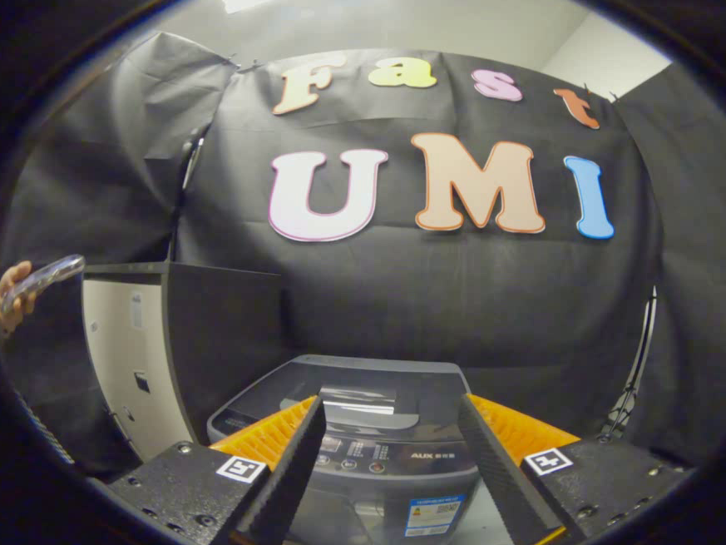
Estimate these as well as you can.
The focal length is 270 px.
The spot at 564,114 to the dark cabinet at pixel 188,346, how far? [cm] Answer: 112.6 cm
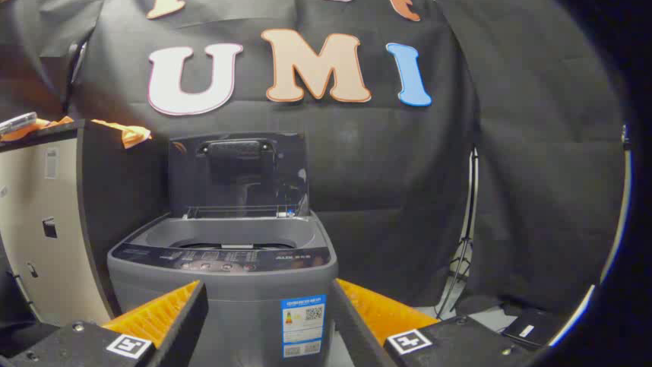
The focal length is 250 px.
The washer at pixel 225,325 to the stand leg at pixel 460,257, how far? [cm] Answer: 89.3 cm
